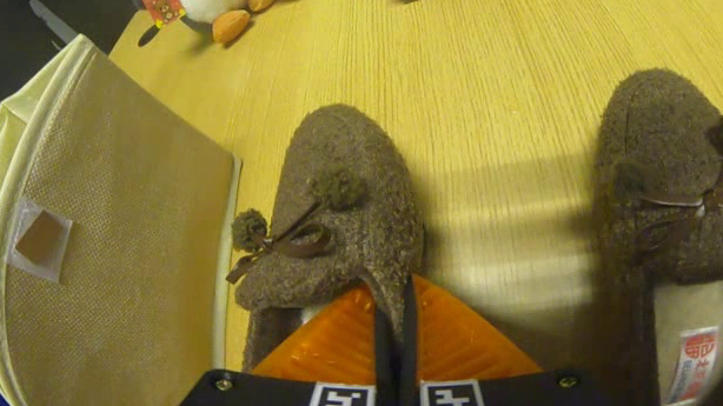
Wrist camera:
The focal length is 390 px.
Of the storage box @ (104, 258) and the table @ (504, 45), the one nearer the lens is the storage box.
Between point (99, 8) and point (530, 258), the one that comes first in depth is point (530, 258).
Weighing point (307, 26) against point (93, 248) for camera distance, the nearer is point (93, 248).
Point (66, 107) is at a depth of 16.2 cm.
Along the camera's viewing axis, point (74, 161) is 16.9 cm out.
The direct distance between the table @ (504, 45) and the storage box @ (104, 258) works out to 32.0 cm.
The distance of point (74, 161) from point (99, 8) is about 85.2 cm.
